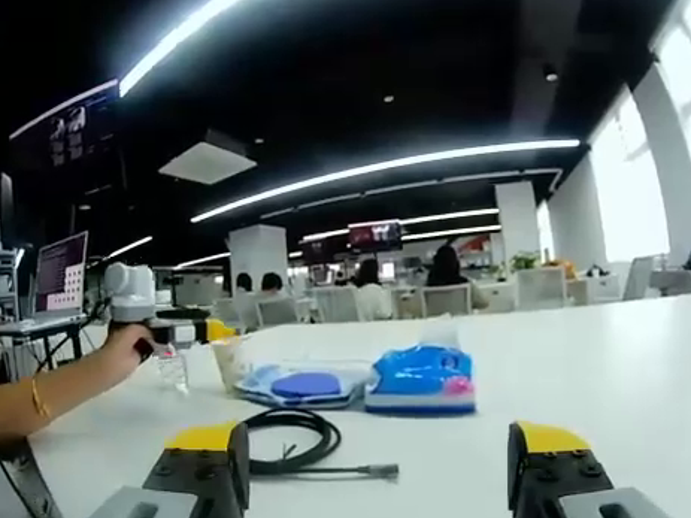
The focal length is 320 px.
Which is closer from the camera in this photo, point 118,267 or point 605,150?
point 118,267

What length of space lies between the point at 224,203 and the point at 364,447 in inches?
216.70

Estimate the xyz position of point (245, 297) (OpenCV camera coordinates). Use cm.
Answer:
(-119.5, 44.4, 364.3)

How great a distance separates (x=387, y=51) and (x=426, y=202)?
11.487 feet

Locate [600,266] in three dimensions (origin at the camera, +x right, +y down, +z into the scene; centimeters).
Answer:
(366.6, 1.9, 351.5)

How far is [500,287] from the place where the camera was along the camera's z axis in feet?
9.683

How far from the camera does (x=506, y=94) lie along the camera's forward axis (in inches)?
108.84

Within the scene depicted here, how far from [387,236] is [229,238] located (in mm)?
3182

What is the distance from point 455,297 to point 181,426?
2669 millimetres

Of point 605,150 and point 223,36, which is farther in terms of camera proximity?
point 605,150

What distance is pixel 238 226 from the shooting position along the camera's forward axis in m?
5.651

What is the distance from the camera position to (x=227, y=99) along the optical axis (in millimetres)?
2721

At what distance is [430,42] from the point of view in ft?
6.985

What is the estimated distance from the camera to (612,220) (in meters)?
3.066

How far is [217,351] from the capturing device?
464 millimetres

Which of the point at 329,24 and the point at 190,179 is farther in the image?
the point at 190,179

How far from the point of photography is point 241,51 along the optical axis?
6.878 feet

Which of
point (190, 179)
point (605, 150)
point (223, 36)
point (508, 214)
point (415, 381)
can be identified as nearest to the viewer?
point (415, 381)

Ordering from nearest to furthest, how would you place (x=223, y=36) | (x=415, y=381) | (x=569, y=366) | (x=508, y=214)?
(x=415, y=381)
(x=569, y=366)
(x=223, y=36)
(x=508, y=214)

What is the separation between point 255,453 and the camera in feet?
0.858

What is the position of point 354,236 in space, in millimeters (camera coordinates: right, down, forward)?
(111, -276, 3912)

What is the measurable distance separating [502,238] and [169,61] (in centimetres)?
549.1

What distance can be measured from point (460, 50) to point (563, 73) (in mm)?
1151
